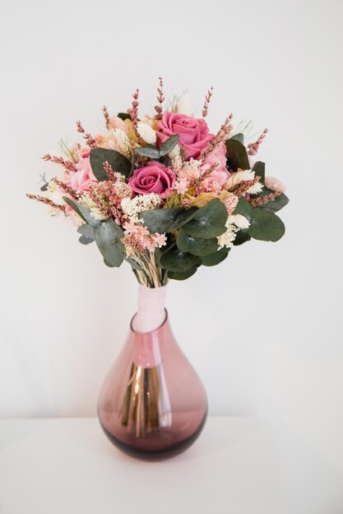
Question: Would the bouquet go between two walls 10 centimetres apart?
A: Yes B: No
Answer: B

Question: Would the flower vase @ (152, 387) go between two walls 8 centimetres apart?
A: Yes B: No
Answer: B

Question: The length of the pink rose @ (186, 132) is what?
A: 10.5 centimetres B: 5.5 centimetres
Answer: B

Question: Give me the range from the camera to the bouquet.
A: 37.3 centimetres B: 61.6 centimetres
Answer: B

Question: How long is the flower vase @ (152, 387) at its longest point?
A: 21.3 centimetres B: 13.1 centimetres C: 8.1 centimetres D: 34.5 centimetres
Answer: A

